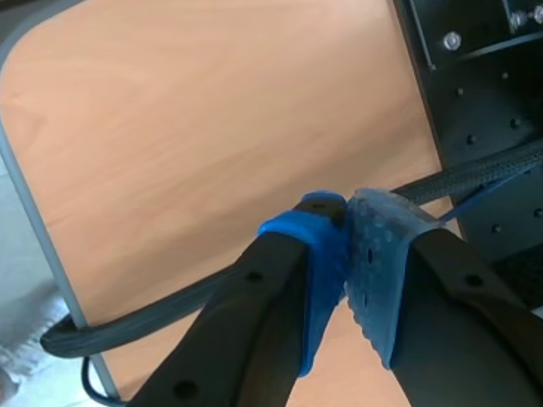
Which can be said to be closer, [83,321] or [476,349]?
[476,349]

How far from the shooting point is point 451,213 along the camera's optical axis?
1.176 feet

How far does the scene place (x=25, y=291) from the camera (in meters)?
1.066

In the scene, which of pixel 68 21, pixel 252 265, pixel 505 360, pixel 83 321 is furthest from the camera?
pixel 83 321

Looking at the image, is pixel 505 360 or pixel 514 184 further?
pixel 514 184

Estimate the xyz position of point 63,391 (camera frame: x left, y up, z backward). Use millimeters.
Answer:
(385, -347, -1093)

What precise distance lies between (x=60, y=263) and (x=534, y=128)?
11.79 inches

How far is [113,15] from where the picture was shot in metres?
0.326

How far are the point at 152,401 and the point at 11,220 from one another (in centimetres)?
107.3

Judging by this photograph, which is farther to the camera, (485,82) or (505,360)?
(485,82)

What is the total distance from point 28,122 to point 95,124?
0.121ft

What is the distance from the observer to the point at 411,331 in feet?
0.337

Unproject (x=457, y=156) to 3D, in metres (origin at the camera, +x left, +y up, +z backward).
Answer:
(-0.114, 0.029, -0.354)

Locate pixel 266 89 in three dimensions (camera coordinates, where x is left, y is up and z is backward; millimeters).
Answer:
(3, 66, -341)

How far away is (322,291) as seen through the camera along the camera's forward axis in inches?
4.55

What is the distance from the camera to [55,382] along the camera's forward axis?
1.087m

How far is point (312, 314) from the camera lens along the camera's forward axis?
112 millimetres

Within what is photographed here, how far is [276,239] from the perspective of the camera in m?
0.105

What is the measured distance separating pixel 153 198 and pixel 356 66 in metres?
0.143

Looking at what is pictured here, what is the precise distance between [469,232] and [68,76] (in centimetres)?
25.6

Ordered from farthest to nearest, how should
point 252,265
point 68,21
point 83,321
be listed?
point 83,321, point 68,21, point 252,265

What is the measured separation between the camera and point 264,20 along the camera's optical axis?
0.334 meters

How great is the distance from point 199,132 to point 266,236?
0.243m
